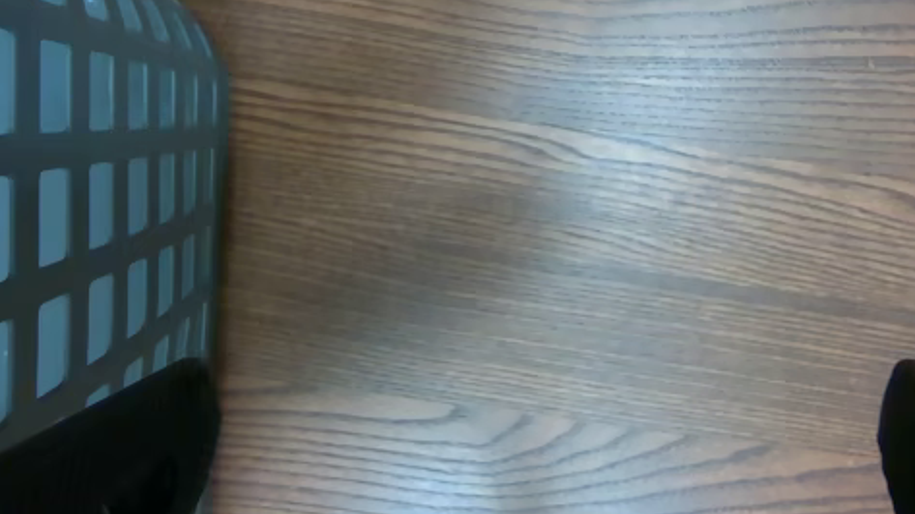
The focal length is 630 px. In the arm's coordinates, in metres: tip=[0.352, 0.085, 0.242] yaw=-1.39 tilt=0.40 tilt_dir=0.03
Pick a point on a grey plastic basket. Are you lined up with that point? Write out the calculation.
Grey plastic basket: at (76, 84)
Spot straight below the gripper: (508, 209)
Error right in the picture ≈ -0.127 m
Error up in the picture ≈ 0.054 m
Picture right, in the arm's axes = (cos(yaw), sin(yaw)) = (cos(-1.39), sin(-1.39)) = (0.180, -0.984)
Picture up, in the arm's axes = (-sin(yaw), cos(yaw)) = (0.984, 0.180)
Move = error right × picture right + error up × picture up = -0.127 × (0.180, -0.984) + 0.054 × (0.984, 0.180) = (0.030, 0.135) m
Target = tip + move = (0.352, 0.085) + (0.030, 0.135) = (0.382, 0.220) m
Length of the move = √(0.030² + 0.135²) = 0.138 m
Lined up (within 0.02 m)? 0.138 ≥ 0.02, so no
